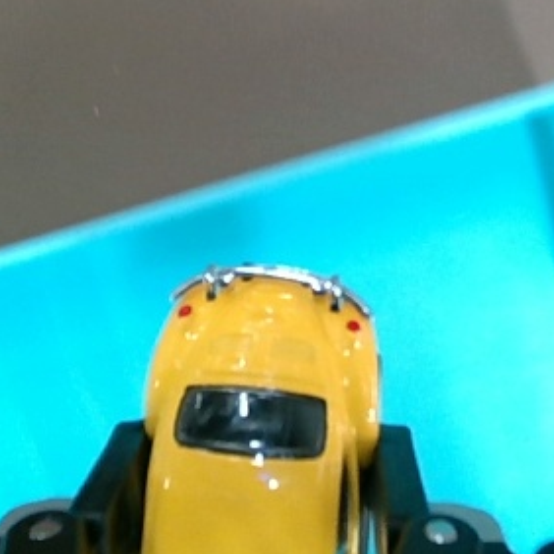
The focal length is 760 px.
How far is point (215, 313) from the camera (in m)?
0.150
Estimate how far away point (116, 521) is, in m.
0.131
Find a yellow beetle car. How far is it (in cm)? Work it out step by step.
Location: (262, 389)
Edge pixels: (150, 461), (362, 467)
Apparent size = √((362 - 150)² + (467 - 461)²) = 212 px
True size ≈ 3.9 cm
Distance from the camera = focal length × true size / apparent size = 760 × 3.9 / 212 = 14.0 cm
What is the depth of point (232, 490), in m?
0.130
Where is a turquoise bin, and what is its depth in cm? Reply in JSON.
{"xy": [519, 242], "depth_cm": 28.5}
